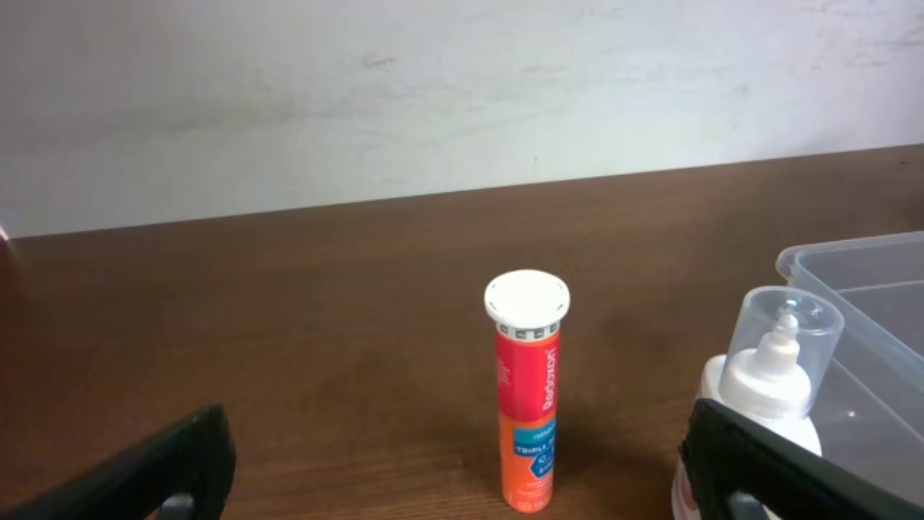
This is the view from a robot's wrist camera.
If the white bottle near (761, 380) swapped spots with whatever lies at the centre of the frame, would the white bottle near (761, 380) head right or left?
left
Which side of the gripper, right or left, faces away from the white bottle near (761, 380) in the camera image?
left
